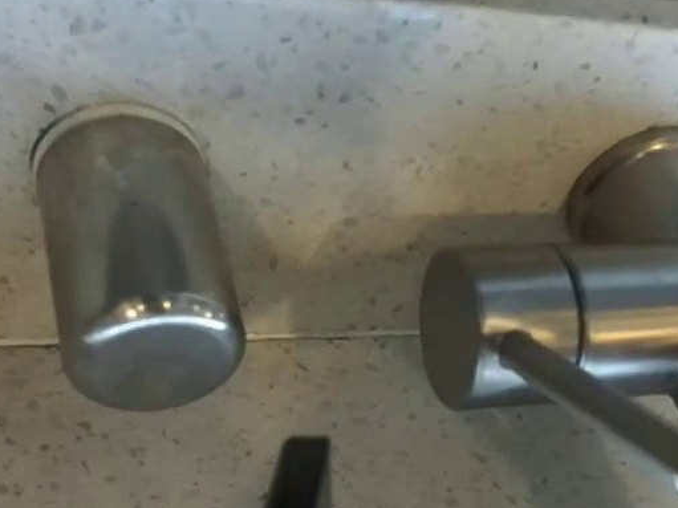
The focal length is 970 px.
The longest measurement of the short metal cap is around 7.9cm.
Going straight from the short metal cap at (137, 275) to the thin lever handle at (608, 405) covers 10.8cm.
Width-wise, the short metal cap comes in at 4.1cm.
